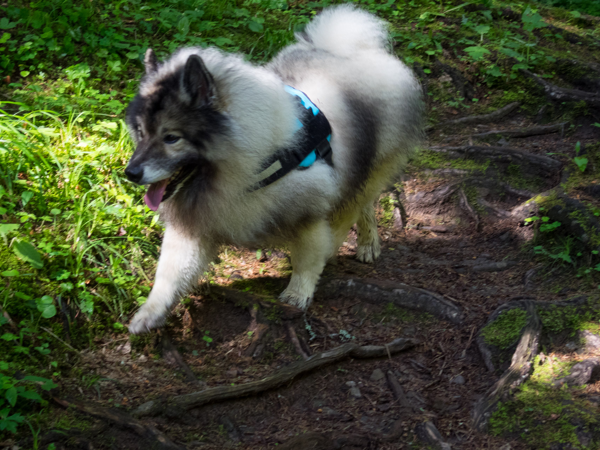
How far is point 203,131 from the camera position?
2.71 meters

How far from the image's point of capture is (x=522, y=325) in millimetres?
3029

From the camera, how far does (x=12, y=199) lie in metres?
3.20

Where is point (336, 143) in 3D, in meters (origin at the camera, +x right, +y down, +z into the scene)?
(0.23, -0.53, 3.33)

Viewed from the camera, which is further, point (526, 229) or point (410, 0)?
point (410, 0)

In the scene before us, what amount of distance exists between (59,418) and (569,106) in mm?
5582

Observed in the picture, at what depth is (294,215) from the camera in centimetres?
319

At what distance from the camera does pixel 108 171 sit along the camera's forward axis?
12.2 ft

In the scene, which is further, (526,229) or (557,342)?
(526,229)

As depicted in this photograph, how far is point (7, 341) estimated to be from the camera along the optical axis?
103 inches

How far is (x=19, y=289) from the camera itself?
9.35ft

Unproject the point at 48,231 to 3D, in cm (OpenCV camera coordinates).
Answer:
(-153, 4, 317)

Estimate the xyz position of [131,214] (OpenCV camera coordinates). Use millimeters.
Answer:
(-1149, -71, 3539)

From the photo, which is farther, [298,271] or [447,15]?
[447,15]

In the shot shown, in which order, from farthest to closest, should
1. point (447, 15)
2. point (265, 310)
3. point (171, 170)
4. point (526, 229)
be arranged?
1. point (447, 15)
2. point (526, 229)
3. point (265, 310)
4. point (171, 170)

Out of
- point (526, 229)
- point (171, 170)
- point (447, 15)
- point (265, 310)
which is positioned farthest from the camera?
point (447, 15)

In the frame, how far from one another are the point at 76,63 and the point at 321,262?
273 cm

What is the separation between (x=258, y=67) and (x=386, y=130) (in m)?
1.04

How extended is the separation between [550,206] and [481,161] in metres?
1.12

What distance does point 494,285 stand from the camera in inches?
147

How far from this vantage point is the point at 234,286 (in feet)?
11.8

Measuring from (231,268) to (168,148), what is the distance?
4.59ft

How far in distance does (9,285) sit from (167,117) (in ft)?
4.13
